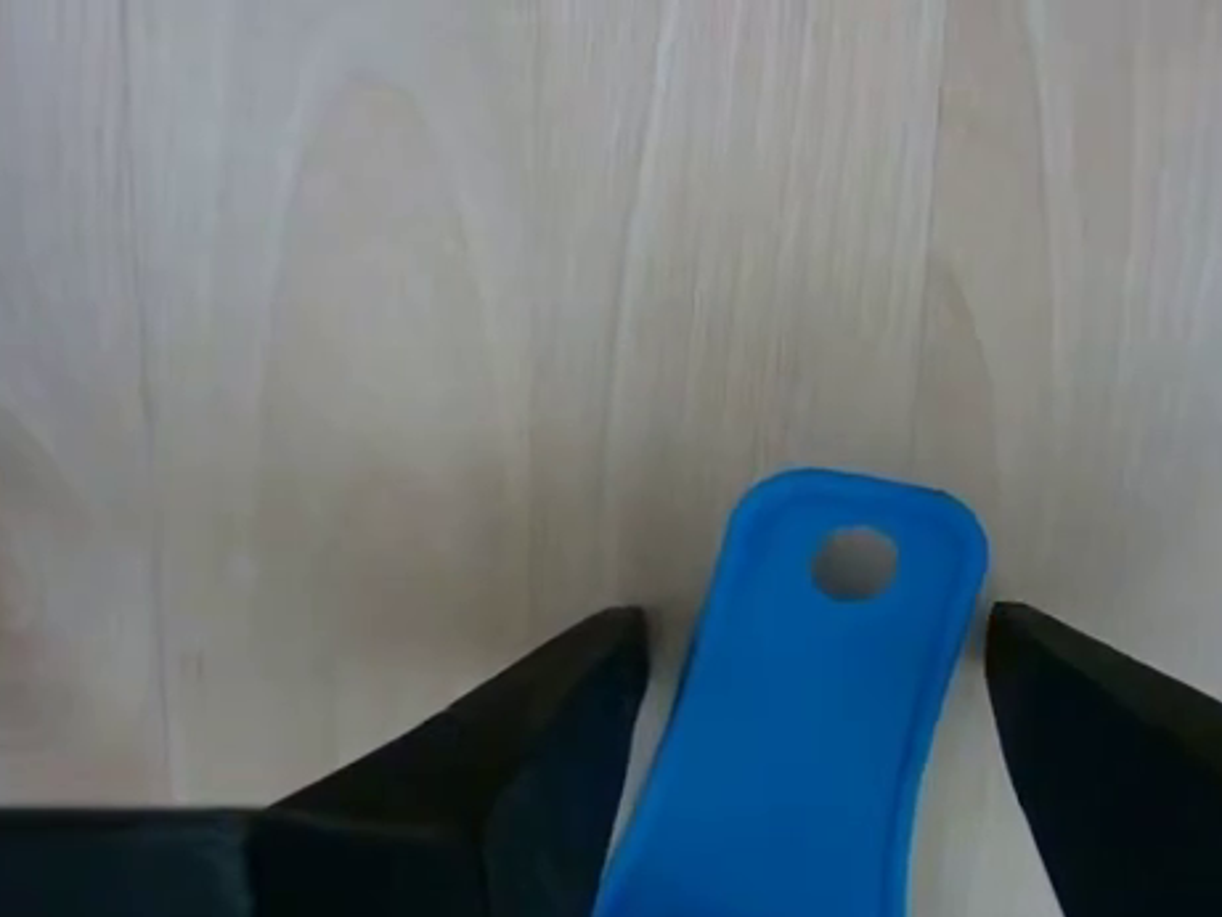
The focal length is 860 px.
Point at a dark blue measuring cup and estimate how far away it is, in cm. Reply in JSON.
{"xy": [759, 865], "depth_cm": 10.4}
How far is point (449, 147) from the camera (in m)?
0.099
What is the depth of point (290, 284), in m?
0.101
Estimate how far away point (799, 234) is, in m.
0.101
